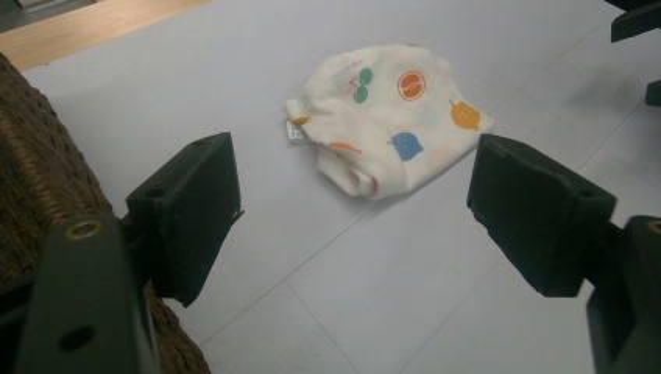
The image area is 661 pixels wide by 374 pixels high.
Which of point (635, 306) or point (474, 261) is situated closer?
point (635, 306)

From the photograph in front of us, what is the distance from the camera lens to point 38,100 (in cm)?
23.6

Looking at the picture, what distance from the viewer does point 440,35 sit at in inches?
14.96

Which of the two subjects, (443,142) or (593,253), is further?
(443,142)

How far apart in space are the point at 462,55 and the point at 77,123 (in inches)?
14.80

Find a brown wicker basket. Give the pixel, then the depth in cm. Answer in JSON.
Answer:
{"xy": [30, 179], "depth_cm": 13.3}

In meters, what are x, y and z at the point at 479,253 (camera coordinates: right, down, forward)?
(0.112, 0.050, 0.249)

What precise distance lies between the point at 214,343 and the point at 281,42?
0.938 ft

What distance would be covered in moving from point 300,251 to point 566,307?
0.192 meters

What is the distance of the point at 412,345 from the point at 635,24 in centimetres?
34.8

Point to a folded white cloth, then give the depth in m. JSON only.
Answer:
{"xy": [385, 130], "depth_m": 0.286}

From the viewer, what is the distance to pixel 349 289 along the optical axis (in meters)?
0.227

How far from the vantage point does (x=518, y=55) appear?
37.6cm

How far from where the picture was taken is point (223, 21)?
36.0 centimetres

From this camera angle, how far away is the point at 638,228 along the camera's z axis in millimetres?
69

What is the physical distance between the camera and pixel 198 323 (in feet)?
0.682

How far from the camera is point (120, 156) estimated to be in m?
0.265

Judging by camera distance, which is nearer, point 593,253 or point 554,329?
point 593,253

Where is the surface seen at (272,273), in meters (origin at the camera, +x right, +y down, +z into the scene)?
(-0.038, 0.059, 0.227)
